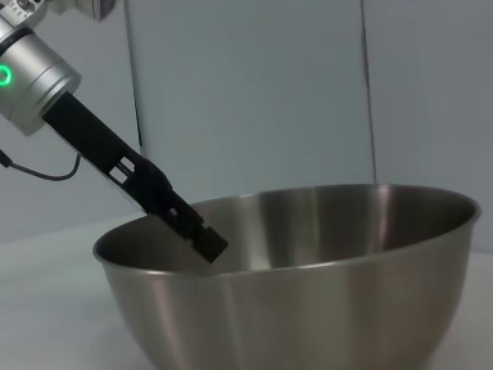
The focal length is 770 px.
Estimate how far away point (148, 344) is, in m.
0.424
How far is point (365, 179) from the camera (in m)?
0.753
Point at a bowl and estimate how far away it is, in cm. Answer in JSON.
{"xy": [329, 301], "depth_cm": 36.6}
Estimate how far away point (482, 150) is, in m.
0.651
